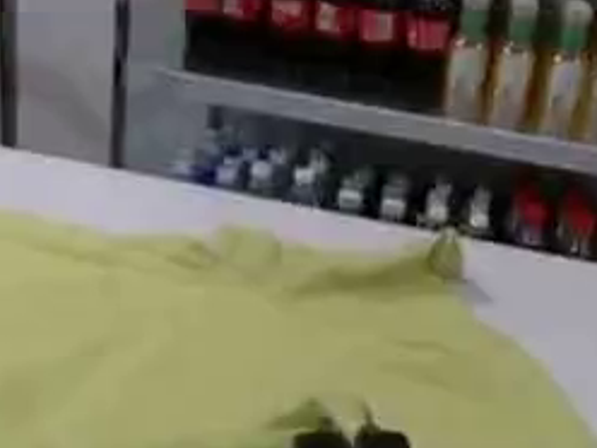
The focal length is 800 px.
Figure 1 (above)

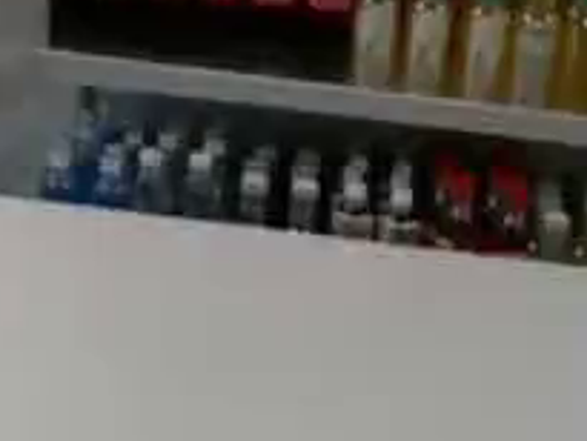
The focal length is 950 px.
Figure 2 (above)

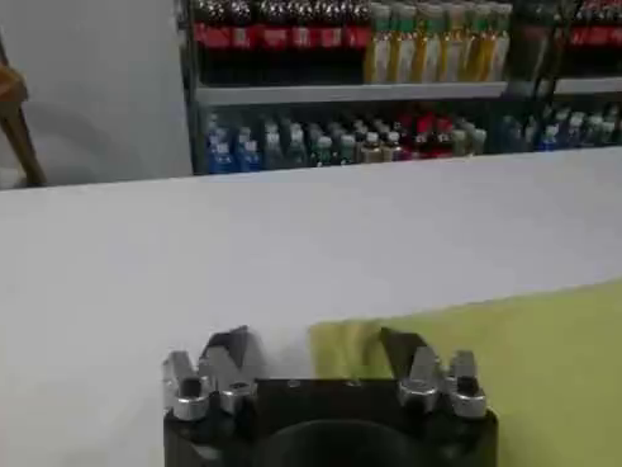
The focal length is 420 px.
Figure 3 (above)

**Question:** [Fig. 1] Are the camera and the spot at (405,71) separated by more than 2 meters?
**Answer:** nope

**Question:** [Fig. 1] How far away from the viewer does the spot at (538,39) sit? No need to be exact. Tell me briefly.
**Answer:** Approximately 1.20 meters.

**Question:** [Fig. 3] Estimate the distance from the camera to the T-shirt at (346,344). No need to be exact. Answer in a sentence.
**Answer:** It's 0.22 meters away.

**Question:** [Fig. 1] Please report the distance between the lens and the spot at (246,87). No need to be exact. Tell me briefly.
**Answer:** Roughly 1.28 meters.

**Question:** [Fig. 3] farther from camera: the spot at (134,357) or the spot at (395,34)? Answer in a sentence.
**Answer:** The spot at (395,34) is more distant.

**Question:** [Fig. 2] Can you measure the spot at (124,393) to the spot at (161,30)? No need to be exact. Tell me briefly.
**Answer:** Close to 1.03 meters.

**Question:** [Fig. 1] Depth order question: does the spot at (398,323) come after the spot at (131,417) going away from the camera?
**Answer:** yep

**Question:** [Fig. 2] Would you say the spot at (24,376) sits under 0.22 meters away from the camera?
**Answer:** nope

